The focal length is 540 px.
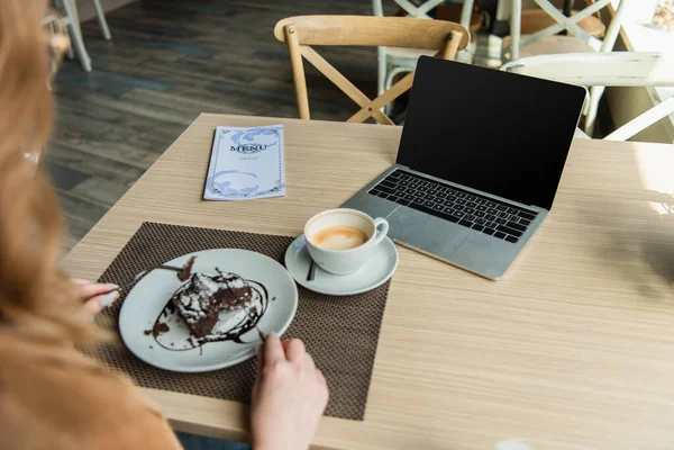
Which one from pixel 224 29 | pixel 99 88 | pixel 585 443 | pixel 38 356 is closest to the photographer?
pixel 38 356

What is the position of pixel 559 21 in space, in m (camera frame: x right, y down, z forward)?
(0.91, -0.83, 2.20)

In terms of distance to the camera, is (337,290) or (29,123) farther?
(337,290)

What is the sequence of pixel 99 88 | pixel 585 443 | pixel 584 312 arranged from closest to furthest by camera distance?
pixel 585 443
pixel 584 312
pixel 99 88

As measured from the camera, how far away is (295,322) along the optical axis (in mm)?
696

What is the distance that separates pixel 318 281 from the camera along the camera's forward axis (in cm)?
75

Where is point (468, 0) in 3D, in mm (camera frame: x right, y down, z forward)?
(531, -901, 2178)

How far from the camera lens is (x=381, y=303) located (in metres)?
0.72

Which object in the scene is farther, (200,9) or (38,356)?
(200,9)

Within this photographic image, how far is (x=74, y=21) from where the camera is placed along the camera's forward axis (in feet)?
11.0

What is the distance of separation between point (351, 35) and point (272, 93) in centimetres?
187

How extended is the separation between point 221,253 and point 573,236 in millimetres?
530

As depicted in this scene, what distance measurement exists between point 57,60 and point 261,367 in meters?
0.38

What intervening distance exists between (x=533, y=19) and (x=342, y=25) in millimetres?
1935

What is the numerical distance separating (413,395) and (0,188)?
1.47 ft

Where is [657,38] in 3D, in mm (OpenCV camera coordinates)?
(1274, -738, 2150)

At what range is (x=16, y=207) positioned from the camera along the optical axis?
34 cm

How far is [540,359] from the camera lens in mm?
635

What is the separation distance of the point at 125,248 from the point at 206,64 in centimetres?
303

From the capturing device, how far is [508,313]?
0.70m

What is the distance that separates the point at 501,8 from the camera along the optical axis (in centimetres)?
308

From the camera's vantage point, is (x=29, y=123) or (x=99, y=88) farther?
(x=99, y=88)

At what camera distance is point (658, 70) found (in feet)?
3.63
